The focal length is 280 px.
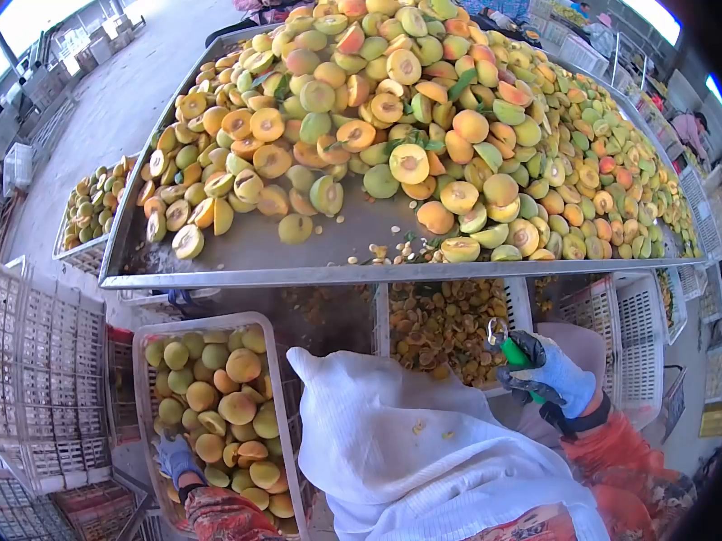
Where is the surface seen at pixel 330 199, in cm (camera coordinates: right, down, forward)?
(-4.9, -11.9, 45.0)

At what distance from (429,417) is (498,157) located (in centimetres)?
44.8

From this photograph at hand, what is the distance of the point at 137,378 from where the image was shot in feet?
1.423

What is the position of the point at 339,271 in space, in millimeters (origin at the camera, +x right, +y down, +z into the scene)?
(-31, 1, 390)

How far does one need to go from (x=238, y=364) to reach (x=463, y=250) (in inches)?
17.52

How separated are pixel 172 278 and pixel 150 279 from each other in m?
0.052

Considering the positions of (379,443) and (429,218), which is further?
(429,218)

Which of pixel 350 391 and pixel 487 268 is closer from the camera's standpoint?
pixel 350 391

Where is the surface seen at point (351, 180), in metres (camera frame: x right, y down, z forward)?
(-0.017, -0.169, 0.504)

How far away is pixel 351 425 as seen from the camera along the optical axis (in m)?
0.306

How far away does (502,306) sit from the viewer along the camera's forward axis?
0.626 m

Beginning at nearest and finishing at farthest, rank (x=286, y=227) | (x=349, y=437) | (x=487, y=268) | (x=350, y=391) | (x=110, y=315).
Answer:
(x=349, y=437) → (x=350, y=391) → (x=487, y=268) → (x=286, y=227) → (x=110, y=315)

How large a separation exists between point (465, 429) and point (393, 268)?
0.299 m

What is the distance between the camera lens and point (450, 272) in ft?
1.282

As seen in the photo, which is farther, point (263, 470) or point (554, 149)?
point (554, 149)

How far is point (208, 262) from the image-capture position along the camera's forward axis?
439mm

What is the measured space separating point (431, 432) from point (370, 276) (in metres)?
0.262

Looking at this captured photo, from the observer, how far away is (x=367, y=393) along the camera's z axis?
35.0 cm

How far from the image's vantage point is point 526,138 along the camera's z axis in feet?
1.427

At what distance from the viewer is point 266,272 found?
0.381m

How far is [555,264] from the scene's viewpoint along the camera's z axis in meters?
0.391

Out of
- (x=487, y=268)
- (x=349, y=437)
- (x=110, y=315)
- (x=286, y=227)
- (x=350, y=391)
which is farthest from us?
(x=110, y=315)

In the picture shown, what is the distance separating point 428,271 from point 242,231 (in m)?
0.324
